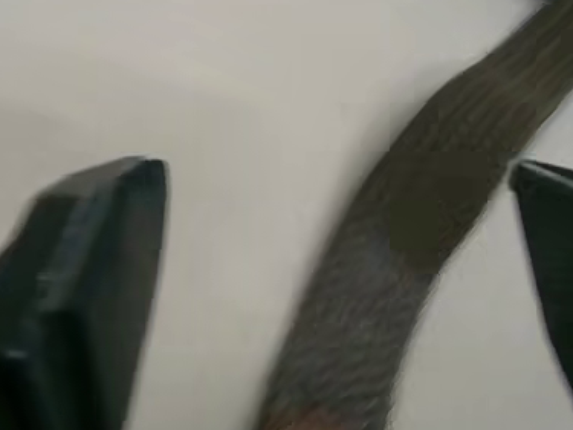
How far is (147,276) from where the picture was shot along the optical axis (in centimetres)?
8.8

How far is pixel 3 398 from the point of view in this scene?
0.059 m

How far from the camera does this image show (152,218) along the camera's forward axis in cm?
9.3

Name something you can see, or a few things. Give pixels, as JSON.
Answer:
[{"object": "strap", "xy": [445, 176]}]

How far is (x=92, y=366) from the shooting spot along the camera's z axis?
0.213 feet

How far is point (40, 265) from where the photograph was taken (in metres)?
0.064

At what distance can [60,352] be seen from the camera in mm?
63

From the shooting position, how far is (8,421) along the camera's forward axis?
60mm

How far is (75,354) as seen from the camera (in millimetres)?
64
